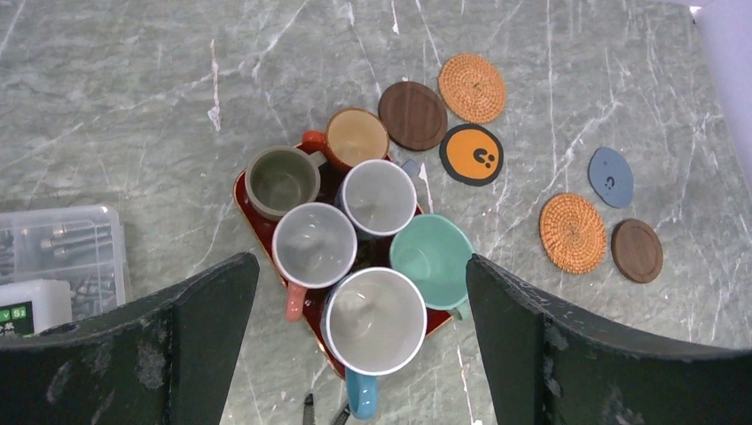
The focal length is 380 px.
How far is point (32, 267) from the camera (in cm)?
29.2
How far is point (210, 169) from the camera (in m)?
0.38
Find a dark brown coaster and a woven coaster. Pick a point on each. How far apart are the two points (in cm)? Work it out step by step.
Dark brown coaster: pixel (411, 106), depth ≈ 46.4 cm
Woven coaster: pixel (573, 229), depth ≈ 50.4 cm
Difference in the image plane ≈ 26.6 cm
Depth difference = 50.4 - 46.4 = 4.0 cm
Total distance = √(difference in the image plane² + depth difference²) = √(26.6² + 4.0²) = 26.9 cm
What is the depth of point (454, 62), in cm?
50.0
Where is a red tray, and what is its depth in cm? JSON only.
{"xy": [372, 257], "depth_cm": 41.1}
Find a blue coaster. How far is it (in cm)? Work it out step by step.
Pixel: (609, 172)
Edges: (592, 156), (632, 199)
Span in the image = √((632 - 592)² + (199 - 156)²) = 59 px
Actual span ≈ 8.8 cm
Depth = focal length · actual span / span in the image = 380 · 8.8 / 59 = 56.7 cm
